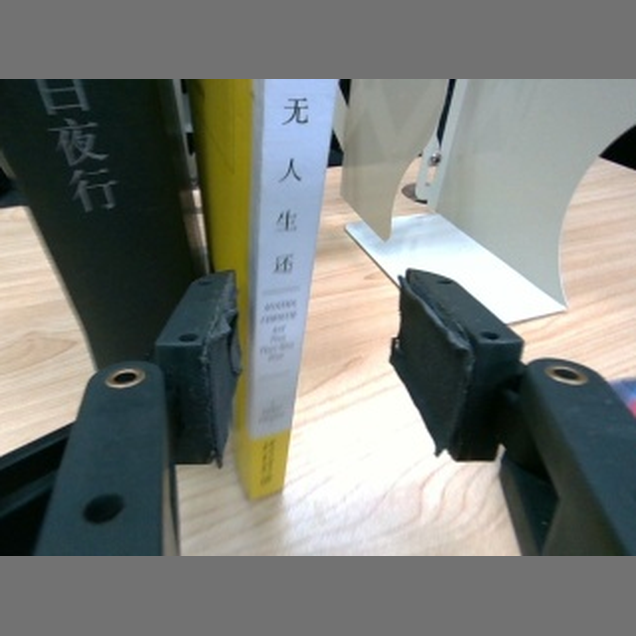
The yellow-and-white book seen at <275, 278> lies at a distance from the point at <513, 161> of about 24 cm.
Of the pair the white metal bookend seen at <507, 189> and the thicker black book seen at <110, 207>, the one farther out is the white metal bookend.
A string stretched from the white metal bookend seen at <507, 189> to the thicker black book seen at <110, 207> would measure 26 cm.
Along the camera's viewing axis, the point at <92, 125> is 9 cm out.
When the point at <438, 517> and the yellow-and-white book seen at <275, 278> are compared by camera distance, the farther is the point at <438, 517>.
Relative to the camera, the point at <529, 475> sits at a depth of 7 cm.
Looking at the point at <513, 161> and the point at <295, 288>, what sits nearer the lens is the point at <295, 288>.
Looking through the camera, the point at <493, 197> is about 30 cm away.
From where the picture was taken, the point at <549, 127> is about 25 cm away.
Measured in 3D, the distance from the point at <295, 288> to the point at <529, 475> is 6 cm.
